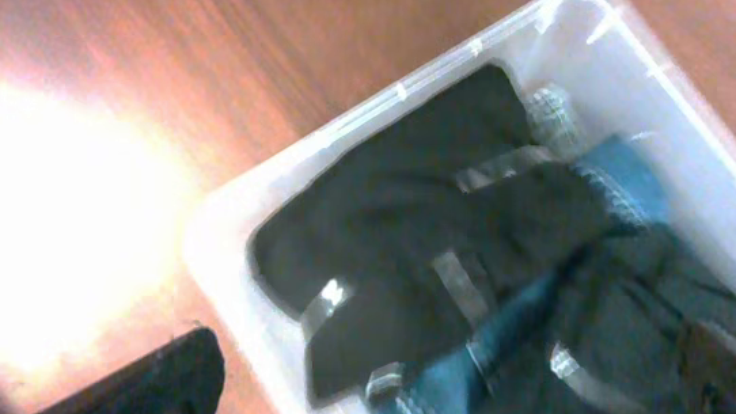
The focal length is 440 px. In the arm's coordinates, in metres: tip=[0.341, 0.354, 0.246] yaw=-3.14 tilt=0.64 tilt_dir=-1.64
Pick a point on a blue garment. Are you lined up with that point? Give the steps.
Blue garment: pixel (429, 410)
Where the gripper would land if lowered vertically: (416, 314)
Error right in the picture ≈ 0.010 m
Error up in the picture ≈ -0.057 m
Picture right, in the arm's axes = (cos(yaw), sin(yaw)) = (cos(-3.14), sin(-3.14)) = (-1.000, -0.002)
Picture up, in the arm's axes = (-sin(yaw), cos(yaw)) = (0.002, -1.000)
Move = error right · picture right + error up · picture up = 0.010 · (-1.000, -0.002) + (-0.057) · (0.002, -1.000) = (-0.010, 0.057) m
Target = tip + move = (0.341, 0.354) + (-0.010, 0.057) = (0.331, 0.411) m
Distance to move = √((-0.010)² + 0.057²) = 0.058 m
Lined up (within 0.02 m)? 0.058 ≥ 0.02, so no
